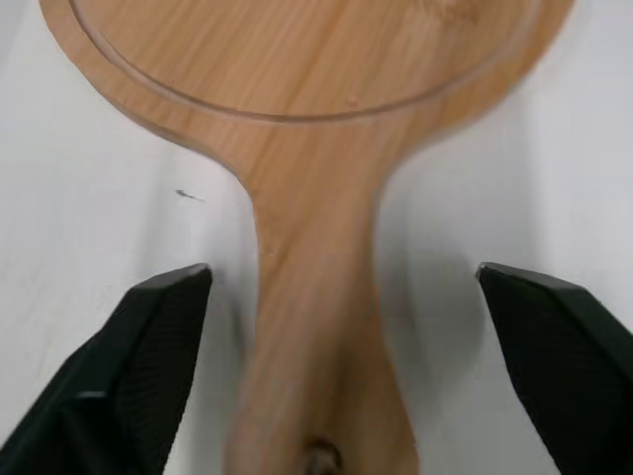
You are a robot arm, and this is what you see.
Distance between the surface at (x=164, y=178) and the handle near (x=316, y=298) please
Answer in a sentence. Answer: I'd say 6.3 centimeters.
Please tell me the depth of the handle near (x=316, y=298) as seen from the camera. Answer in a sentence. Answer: The handle near (x=316, y=298) sits about 9.2 centimeters away.
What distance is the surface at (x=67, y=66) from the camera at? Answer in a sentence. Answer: I'd estimate 13.5 centimeters.
